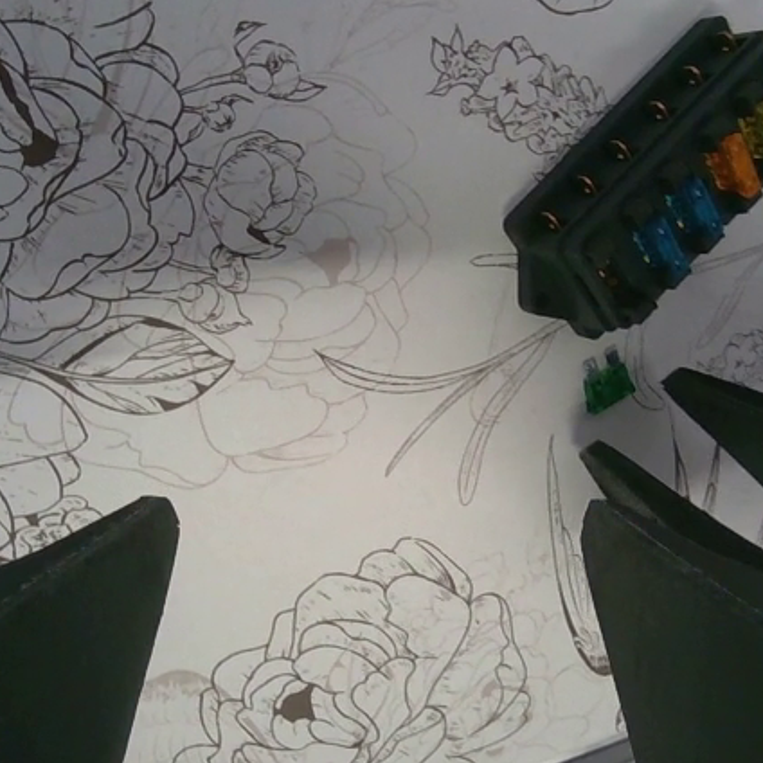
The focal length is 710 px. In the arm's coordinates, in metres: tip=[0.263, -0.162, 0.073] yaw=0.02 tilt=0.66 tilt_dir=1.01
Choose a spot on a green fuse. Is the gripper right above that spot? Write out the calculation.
Green fuse: at (605, 387)
Going straight down, the gripper lands at: (273, 418)
Offset right in the picture ~ 0.121 m
Offset up in the picture ~ -0.003 m
Picture right, in the arm's axes = (cos(yaw), sin(yaw)) = (cos(0.02), sin(0.02)) = (1.000, 0.020)
Picture up, in the arm's axes = (-sin(yaw), cos(yaw)) = (-0.020, 1.000)
Move = offset right * picture right + offset up * picture up = 0.121 * (1.000, 0.020) + (-0.003) * (-0.020, 1.000) = (0.121, -0.001) m
New position = tip + move = (0.263, -0.162) + (0.121, -0.001) = (0.384, -0.163) m
Length of the move = sqrt(0.121**2 + (-0.001)**2) = 0.121 m
Lined up (within 0.02 m)? 0.121 >= 0.02, so no
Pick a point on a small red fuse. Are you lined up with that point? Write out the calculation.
Small red fuse: at (733, 164)
Going straight down, the gripper lands at: (273, 418)
Offset right in the picture ~ 0.127 m
Offset up in the picture ~ 0.070 m
Picture right, in the arm's axes = (cos(yaw), sin(yaw)) = (cos(0.02), sin(0.02)) = (1.000, 0.020)
Picture up, in the arm's axes = (-sin(yaw), cos(yaw)) = (-0.020, 1.000)
Move = offset right * picture right + offset up * picture up = 0.127 * (1.000, 0.020) + 0.070 * (-0.020, 1.000) = (0.126, 0.073) m
New position = tip + move = (0.263, -0.162) + (0.126, 0.073) = (0.389, -0.089) m
Length of the move = sqrt(0.126**2 + 0.073**2) = 0.146 m
Lined up (within 0.02 m)? 0.146 >= 0.02, so no
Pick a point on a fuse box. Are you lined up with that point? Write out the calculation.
Fuse box: at (645, 195)
Going straight down, the gripper lands at: (273, 418)
Offset right in the picture ~ 0.105 m
Offset up in the picture ~ 0.063 m
Picture right, in the arm's axes = (cos(yaw), sin(yaw)) = (cos(0.02), sin(0.02)) = (1.000, 0.020)
Picture up, in the arm's axes = (-sin(yaw), cos(yaw)) = (-0.020, 1.000)
Move = offset right * picture right + offset up * picture up = 0.105 * (1.000, 0.020) + 0.063 * (-0.020, 1.000) = (0.104, 0.065) m
New position = tip + move = (0.263, -0.162) + (0.104, 0.065) = (0.367, -0.097) m
Length of the move = sqrt(0.104**2 + 0.065**2) = 0.123 m
Lined up (within 0.02 m)? 0.123 >= 0.02, so no
